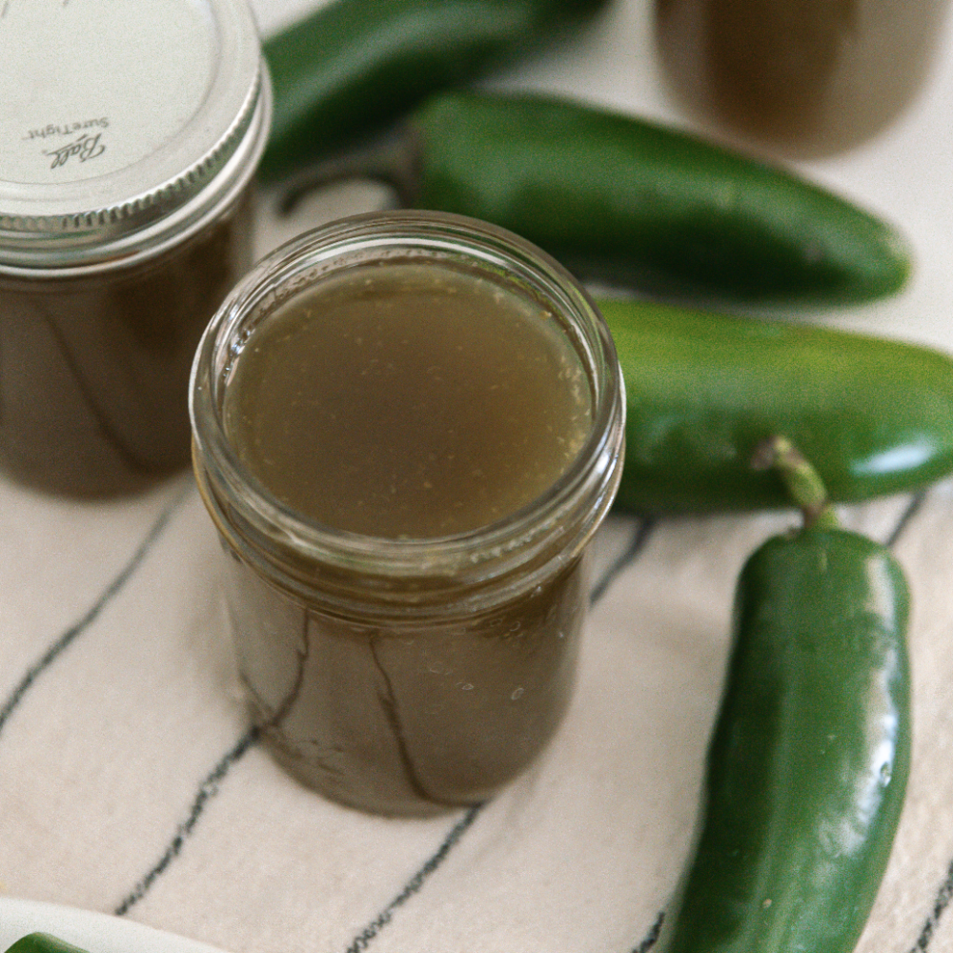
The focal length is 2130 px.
the dark green chili pepper seen at (x=647, y=203) how wide
Measure in centimetres. Just the number. -> 3.2
Before I do anything, I need to know how wide the glass jar rim is. Measure in centimetres. Just the number. -> 6.6
length the dark green chili pepper seen at (x=647, y=203) please
Measure in centimetres. Just the number. -> 10.4
camera to the dark green chili pepper seen at (x=647, y=203) distance pls
Measure in centimetres. Just the number. -> 42.9
